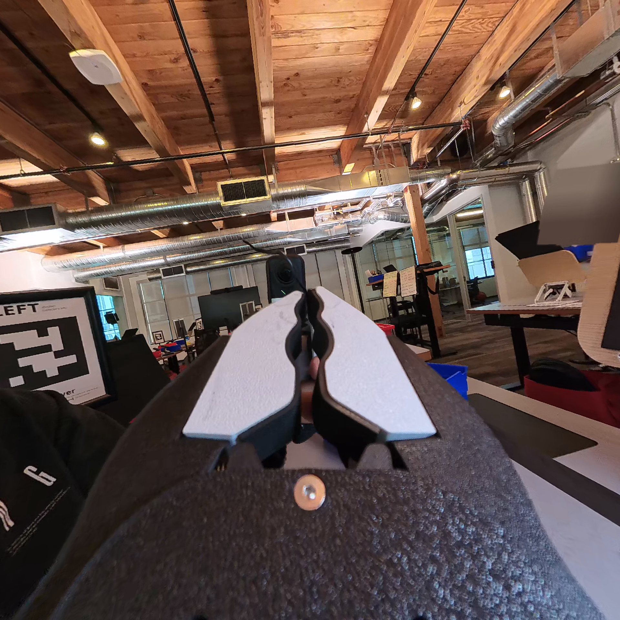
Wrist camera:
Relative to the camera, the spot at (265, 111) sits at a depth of 268.5 cm.
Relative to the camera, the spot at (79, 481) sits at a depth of 32.8 cm.
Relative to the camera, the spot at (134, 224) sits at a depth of 362.7 cm.
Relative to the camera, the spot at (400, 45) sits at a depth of 227.6 cm.
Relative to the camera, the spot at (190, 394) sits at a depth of 7.3 cm.
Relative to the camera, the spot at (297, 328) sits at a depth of 10.2 cm.
